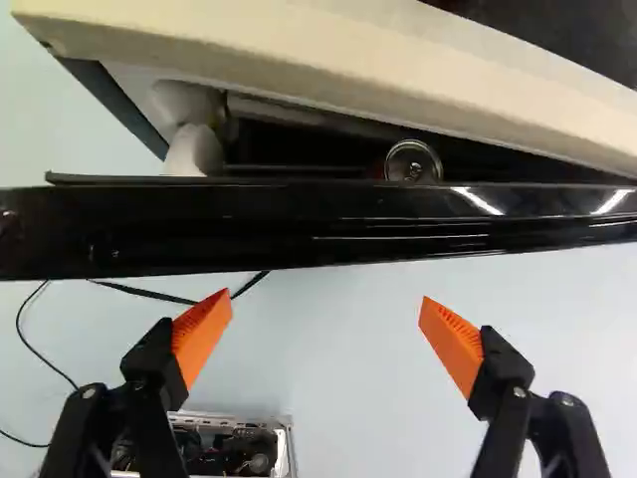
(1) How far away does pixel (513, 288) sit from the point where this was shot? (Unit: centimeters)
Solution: Looking through the camera, pixel (513, 288) is about 111.8 centimeters away.
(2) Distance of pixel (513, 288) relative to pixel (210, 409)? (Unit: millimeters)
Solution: From pixel (210, 409) to pixel (513, 288) it is 1361 millimeters.
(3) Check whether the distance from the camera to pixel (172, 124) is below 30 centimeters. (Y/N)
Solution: Y
